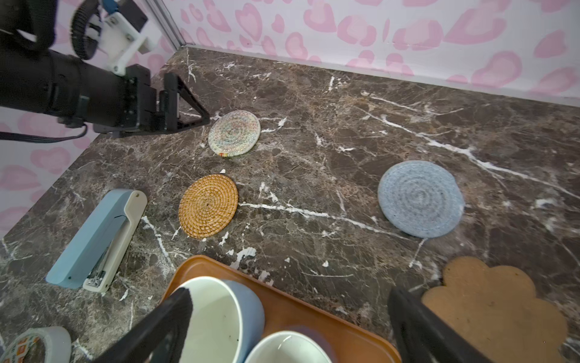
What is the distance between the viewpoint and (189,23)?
1.872 feet

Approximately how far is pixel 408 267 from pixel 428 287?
27 mm

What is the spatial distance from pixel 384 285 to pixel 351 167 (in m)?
0.161

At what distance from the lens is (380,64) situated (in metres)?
0.420

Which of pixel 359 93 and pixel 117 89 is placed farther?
pixel 359 93

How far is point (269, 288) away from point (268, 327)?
0.042 m

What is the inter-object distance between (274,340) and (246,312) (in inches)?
1.35

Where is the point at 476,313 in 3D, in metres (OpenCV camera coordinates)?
(0.203, 0.133, 0.219)

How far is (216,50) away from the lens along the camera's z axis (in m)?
0.569

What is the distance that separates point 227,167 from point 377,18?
1.201 ft

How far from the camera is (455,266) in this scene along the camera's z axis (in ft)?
0.782

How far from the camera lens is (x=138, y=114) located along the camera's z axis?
22.2cm

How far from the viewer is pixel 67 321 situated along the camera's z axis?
307 millimetres

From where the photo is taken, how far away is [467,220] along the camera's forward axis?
262mm

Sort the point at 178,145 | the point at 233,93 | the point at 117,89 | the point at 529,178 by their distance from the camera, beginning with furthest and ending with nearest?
1. the point at 233,93
2. the point at 178,145
3. the point at 529,178
4. the point at 117,89

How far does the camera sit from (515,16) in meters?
0.286

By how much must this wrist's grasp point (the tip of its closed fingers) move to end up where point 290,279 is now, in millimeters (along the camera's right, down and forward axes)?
(4, 72, 178)

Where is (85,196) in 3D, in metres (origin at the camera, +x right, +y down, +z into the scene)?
(-0.410, 0.028, 0.411)

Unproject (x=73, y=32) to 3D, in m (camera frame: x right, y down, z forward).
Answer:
(-0.206, -0.134, 0.195)

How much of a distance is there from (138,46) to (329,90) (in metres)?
0.310

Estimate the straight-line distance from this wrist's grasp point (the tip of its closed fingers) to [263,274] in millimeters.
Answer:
203

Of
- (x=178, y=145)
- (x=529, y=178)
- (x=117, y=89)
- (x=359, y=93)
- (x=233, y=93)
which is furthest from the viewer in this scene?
(x=233, y=93)

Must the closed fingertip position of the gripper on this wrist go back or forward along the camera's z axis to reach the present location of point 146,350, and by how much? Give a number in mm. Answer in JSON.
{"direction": "back", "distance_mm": 26}

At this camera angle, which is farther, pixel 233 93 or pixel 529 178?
pixel 233 93

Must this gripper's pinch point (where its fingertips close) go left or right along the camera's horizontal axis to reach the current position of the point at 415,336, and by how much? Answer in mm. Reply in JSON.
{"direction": "right", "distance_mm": 47}

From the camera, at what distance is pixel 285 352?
9.09 inches

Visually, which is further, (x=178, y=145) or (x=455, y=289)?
(x=178, y=145)
